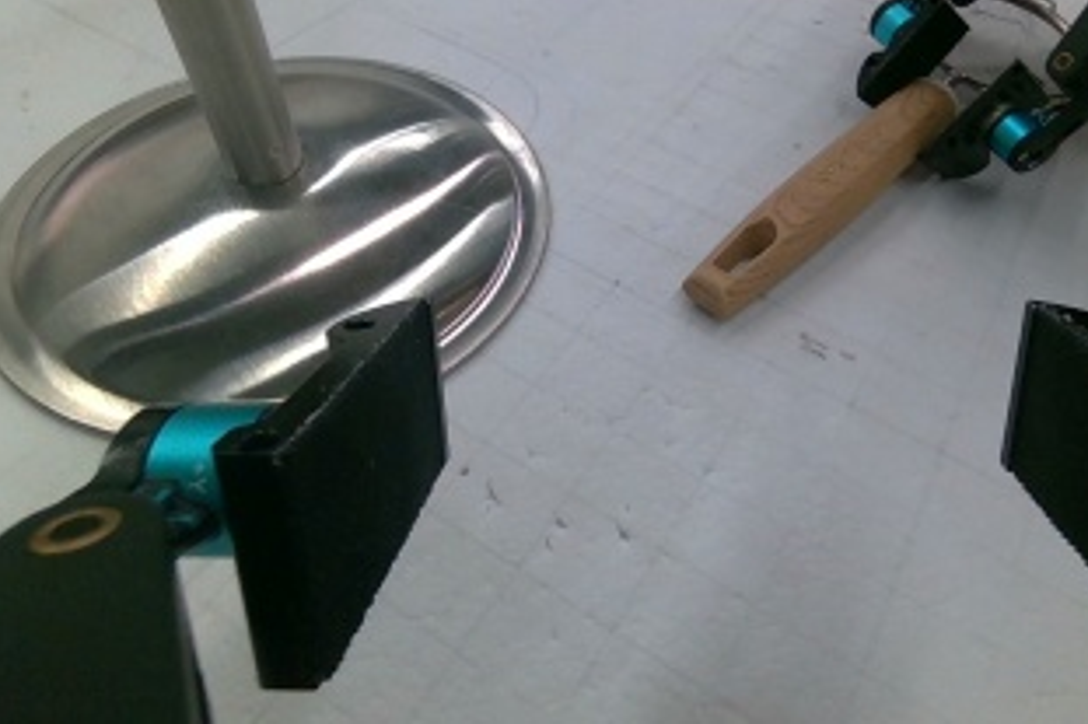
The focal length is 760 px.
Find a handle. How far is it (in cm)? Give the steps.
Location: (802, 215)
Edges: (800, 173), (845, 227)
Apparent size = √((845 - 800)² + (227 - 173)²) = 70 px
Actual size ≈ 2.0 cm
Depth = focal length · actual size / apparent size = 760 · 2.0 / 70 = 21.7 cm
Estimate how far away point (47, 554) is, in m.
0.059
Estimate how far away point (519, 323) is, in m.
0.201
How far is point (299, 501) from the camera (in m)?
0.068
